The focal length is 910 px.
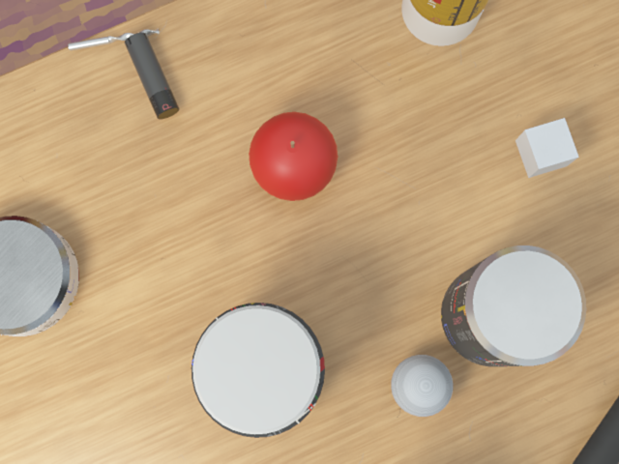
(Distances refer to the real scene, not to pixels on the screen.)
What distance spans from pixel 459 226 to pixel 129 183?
0.818 ft

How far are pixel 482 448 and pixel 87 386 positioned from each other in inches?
11.32

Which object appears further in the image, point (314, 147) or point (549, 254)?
point (314, 147)

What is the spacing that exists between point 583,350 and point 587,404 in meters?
0.04

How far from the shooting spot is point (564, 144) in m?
0.65

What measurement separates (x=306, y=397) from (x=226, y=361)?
5.2 centimetres

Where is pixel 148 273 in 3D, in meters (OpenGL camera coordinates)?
(-0.119, -0.030, -0.668)

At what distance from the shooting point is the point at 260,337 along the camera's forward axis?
0.54m

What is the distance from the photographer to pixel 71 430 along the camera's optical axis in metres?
0.65

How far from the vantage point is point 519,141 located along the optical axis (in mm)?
675

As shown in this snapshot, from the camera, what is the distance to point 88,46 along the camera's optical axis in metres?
0.69

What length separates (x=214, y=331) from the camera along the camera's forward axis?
543 mm

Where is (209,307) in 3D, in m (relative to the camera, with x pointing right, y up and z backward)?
(-0.074, -0.056, -0.664)

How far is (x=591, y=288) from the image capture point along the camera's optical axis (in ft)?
2.19

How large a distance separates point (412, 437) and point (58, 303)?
0.27m

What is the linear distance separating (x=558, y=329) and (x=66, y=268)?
334mm

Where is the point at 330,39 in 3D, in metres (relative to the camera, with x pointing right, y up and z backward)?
(0.016, 0.148, -0.696)

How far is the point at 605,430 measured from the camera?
0.63 metres

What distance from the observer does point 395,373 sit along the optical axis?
63.1 centimetres
